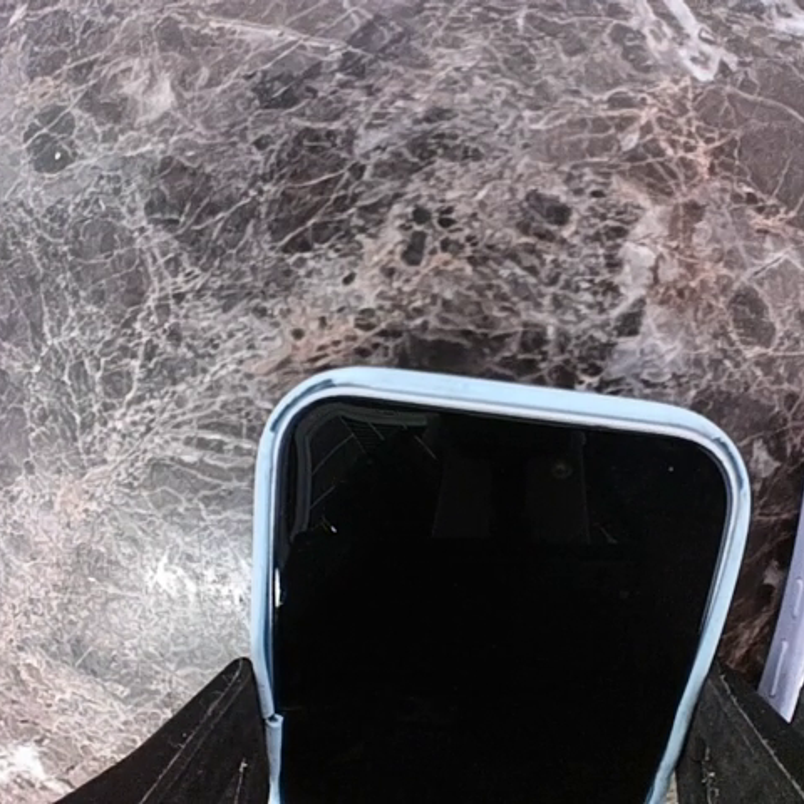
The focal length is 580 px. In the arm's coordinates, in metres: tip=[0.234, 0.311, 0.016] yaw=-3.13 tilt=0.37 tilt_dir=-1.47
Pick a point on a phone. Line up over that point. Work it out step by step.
Phone: pixel (498, 561)
Going straight down, the gripper lands at: (472, 695)
Gap right in the picture ~ 0.004 m
Gap up in the picture ~ 0.029 m
Picture right, in the arm's axes = (cos(yaw), sin(yaw)) = (cos(-3.13), sin(-3.13)) = (-1.000, -0.012)
Picture up, in the arm's axes = (-sin(yaw), cos(yaw)) = (0.012, -1.000)
Move = gap right * picture right + gap up * picture up = 0.004 * (-1.000, -0.012) + 0.029 * (0.012, -1.000) = (-0.004, -0.029) m
Goal = tip + move = (0.234, 0.311) + (-0.004, -0.029) = (0.230, 0.282) m
Distance to move = sqrt((-0.004)**2 + (-0.029)**2) = 0.029 m
Already lined up (within 0.02 m)? 0.029 >= 0.02, so no
